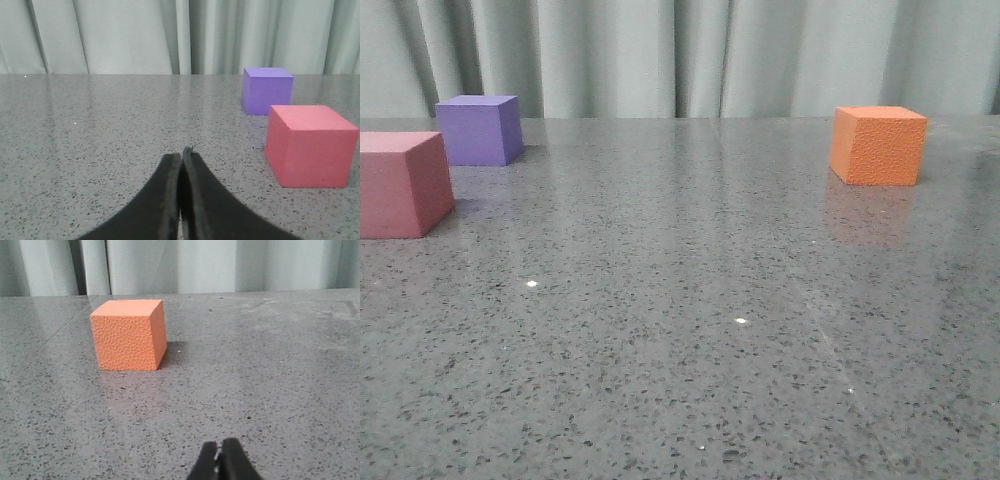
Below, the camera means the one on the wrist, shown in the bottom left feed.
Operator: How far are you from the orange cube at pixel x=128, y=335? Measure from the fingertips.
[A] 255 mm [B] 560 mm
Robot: A
